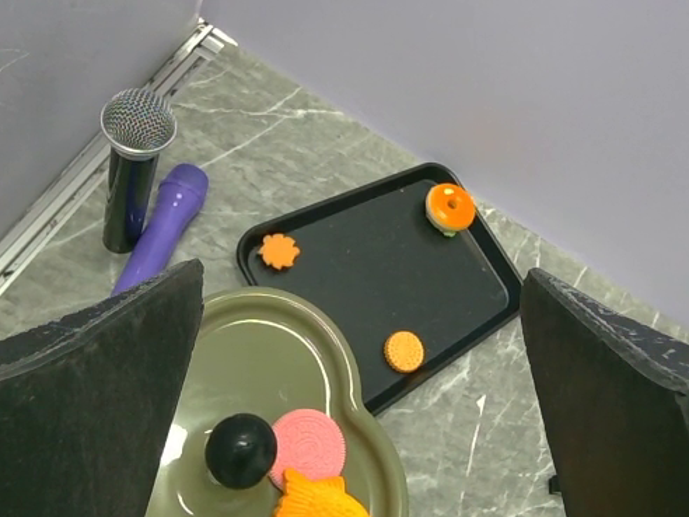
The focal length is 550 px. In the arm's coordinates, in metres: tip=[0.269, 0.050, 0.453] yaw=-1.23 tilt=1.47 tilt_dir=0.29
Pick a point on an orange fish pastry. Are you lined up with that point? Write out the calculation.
Orange fish pastry: pixel (317, 507)
Spot straight below the gripper: (214, 415)
Offset right in the image ≈ 0.053 m
Offset up in the image ≈ -0.043 m
Image right, in the arm's axes = (cos(yaw), sin(yaw)) = (cos(-1.23), sin(-1.23)) = (0.334, -0.942)
Image up, in the arm's axes = (-sin(yaw), cos(yaw)) = (0.942, 0.334)
Move = offset right × image right + offset up × image up = 0.053 × (0.334, -0.942) + (-0.043) × (0.942, 0.334) = (-0.023, -0.064) m
Goal = tip + move = (0.269, 0.050) + (-0.023, -0.064) = (0.246, -0.014) m
Distance to move = √((-0.023)² + (-0.064)²) = 0.068 m
Lined up (within 0.02 m)? 0.068 ≥ 0.02, so no
